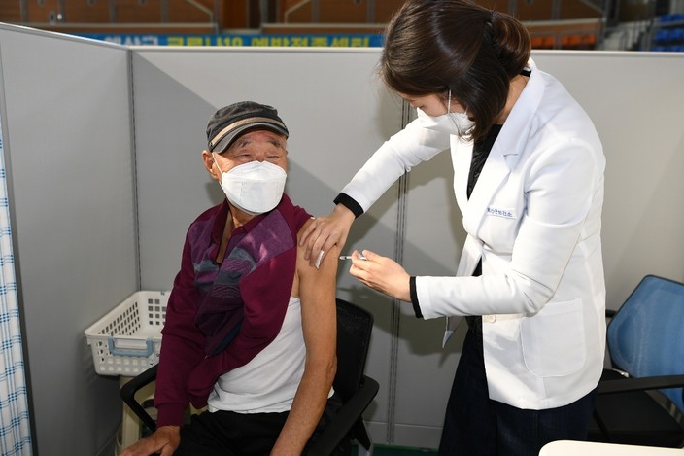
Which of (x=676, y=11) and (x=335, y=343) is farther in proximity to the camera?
(x=676, y=11)

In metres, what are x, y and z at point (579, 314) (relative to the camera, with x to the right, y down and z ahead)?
(0.54, 0.20, 1.35)

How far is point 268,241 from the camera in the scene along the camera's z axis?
1.53 m

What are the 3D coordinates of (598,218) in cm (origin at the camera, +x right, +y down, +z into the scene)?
(57, -2, 131)

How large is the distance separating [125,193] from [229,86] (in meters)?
0.60

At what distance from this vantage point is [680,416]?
1866 mm

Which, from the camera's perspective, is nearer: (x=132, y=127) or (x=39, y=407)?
(x=39, y=407)

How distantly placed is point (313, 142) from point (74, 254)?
3.16ft

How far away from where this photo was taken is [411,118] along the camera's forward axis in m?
2.26

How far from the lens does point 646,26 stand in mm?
9942

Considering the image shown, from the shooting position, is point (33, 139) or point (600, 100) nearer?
point (33, 139)

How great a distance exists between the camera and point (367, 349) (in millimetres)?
1587

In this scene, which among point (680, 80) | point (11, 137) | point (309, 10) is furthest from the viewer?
point (309, 10)

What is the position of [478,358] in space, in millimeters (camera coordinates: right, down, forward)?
(360, 345, 1555)

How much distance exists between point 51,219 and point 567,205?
148 centimetres

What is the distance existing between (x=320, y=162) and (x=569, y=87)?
97cm

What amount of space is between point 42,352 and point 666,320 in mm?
2004

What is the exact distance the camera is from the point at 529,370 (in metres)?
1.37

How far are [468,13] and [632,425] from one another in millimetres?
1389

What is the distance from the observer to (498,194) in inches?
51.9

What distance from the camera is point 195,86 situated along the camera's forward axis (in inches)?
89.3

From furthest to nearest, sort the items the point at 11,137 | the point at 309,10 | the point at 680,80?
the point at 309,10 > the point at 680,80 > the point at 11,137

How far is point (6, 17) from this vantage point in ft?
35.7
